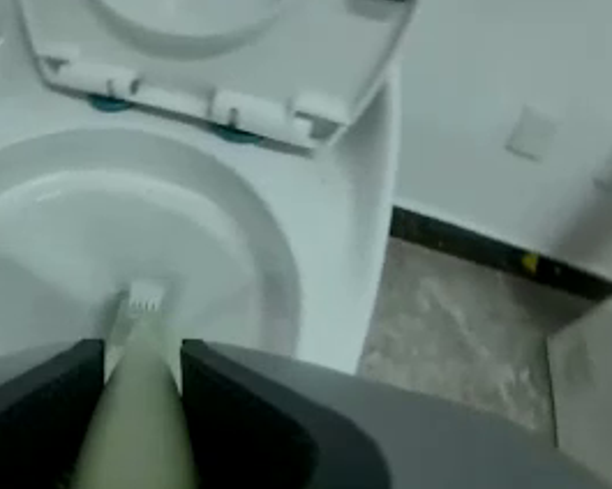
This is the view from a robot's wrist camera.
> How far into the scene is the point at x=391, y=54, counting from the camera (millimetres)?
It's 254 millimetres away.
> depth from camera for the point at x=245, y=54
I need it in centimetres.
The camera is 26.0 centimetres from the point at x=245, y=54.
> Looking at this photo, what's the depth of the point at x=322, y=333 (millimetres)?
Roughly 238 millimetres from the viewpoint.
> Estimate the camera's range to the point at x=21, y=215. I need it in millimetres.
276 millimetres, roughly.
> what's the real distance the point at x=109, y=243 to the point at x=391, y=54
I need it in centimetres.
Around 31.0 centimetres, point to point.
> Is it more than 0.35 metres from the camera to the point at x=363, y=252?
no
